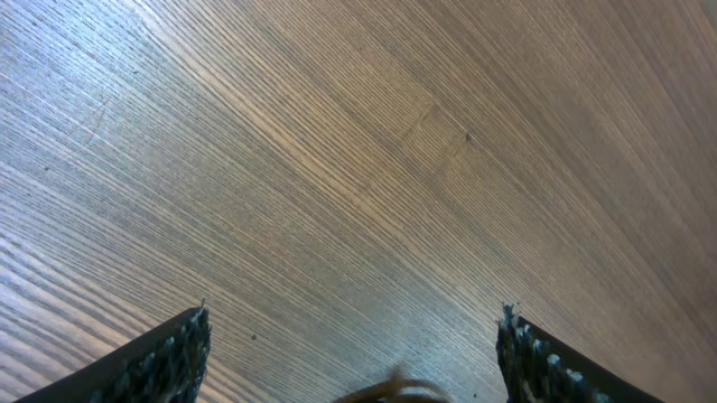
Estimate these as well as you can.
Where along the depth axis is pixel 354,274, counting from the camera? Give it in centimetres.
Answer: 24.6 centimetres
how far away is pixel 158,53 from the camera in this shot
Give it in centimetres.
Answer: 19.8 centimetres
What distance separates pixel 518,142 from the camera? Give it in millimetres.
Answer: 287 millimetres
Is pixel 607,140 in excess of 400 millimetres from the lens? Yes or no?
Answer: No
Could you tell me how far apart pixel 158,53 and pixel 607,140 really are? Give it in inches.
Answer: 14.0 inches
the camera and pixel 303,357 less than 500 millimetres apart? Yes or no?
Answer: Yes
